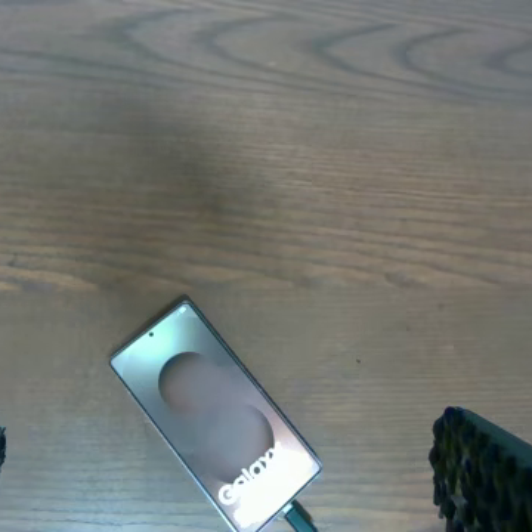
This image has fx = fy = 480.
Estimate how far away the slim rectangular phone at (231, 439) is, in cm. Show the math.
Real size ≈ 16.2 cm
Endpoints: (143, 330), (284, 504)
Size in the image = √((284 - 143)² + (504 - 330)²) = 224 px
Distance = focal length · real size / size in the image = 480 · 16.2 / 224 = 34.7 cm
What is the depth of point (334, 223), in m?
0.42
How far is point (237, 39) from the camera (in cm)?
47.2
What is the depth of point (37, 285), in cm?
37.3
